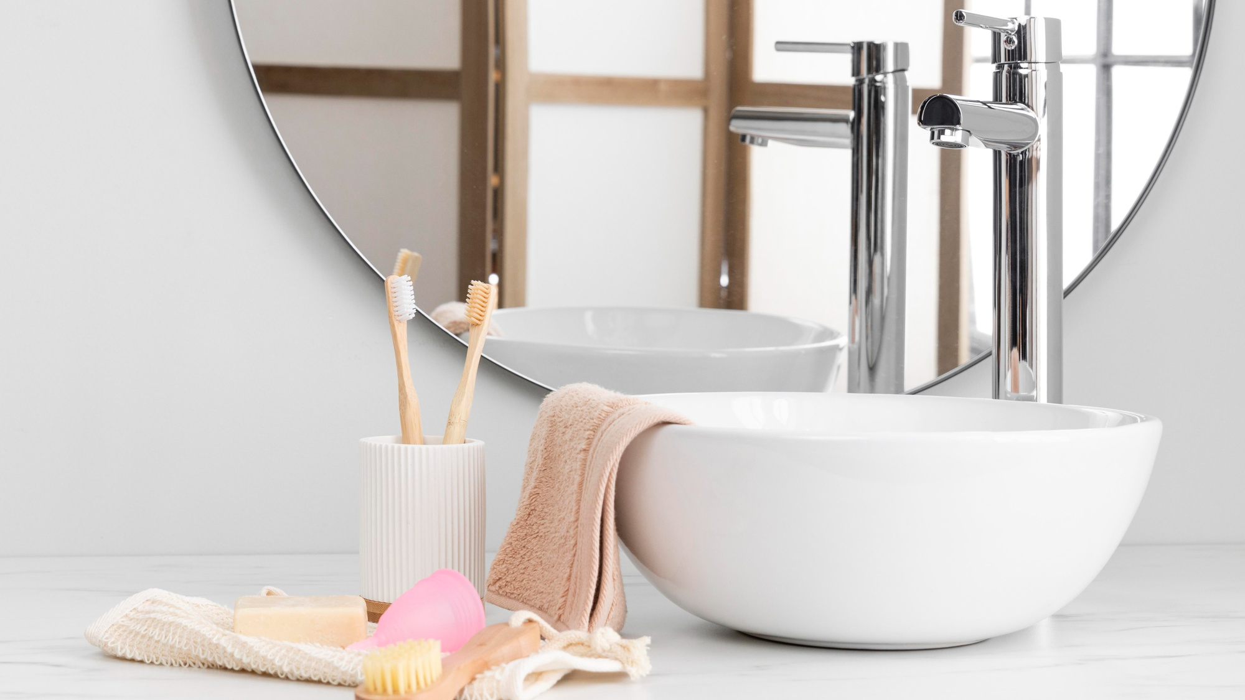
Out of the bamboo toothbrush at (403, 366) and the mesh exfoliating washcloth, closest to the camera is the mesh exfoliating washcloth.
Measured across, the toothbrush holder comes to 8.0 centimetres.
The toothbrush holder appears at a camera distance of 106.4 centimetres.
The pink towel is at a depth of 100.1 centimetres.
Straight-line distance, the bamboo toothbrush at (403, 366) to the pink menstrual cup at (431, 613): 19.5 centimetres.
